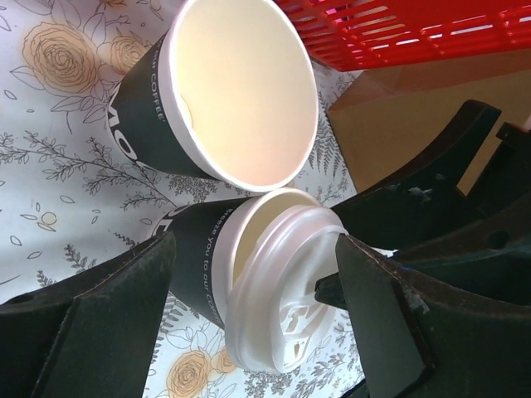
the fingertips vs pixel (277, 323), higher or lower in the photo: higher
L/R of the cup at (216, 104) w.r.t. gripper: left
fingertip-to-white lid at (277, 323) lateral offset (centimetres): right: 1.0
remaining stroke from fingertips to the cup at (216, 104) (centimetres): 9.2
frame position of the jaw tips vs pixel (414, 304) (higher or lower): higher
